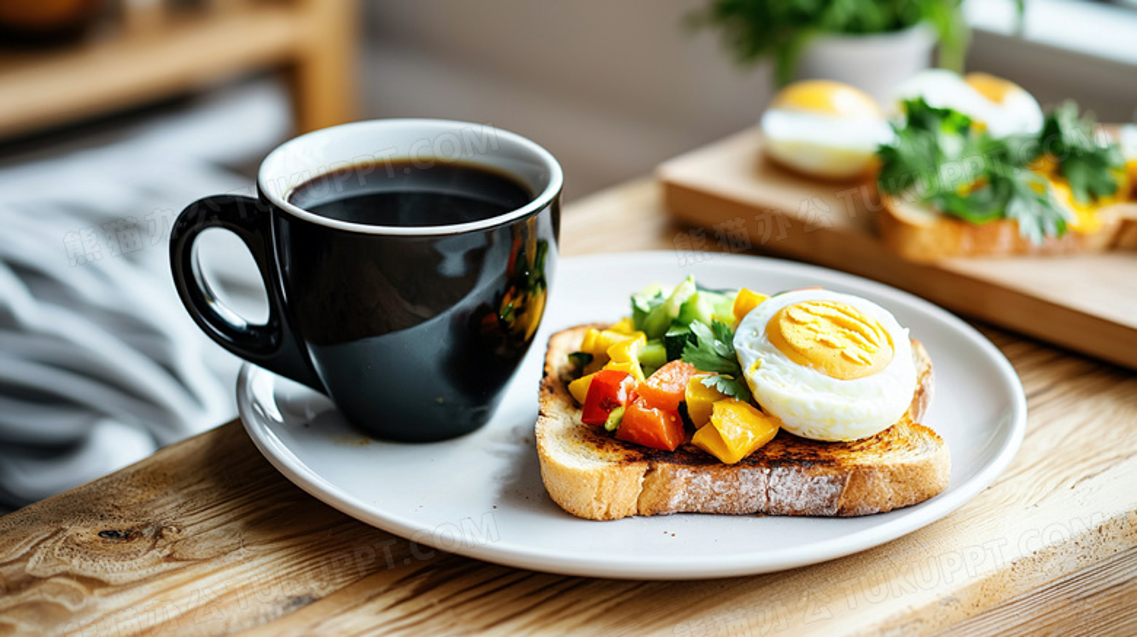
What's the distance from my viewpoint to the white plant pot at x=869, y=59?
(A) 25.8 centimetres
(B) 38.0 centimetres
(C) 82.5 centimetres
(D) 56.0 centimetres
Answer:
C
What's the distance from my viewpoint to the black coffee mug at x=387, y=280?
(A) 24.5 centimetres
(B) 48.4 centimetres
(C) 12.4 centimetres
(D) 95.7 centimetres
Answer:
B
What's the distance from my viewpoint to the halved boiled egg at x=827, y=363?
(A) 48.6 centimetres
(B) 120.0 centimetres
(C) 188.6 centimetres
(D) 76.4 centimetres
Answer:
A
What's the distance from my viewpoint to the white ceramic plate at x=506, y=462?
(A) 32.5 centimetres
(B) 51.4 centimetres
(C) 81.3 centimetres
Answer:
B
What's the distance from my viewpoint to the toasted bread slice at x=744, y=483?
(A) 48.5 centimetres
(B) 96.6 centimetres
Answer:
A
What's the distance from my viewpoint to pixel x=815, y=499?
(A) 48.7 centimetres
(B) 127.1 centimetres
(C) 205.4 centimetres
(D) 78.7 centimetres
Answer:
A
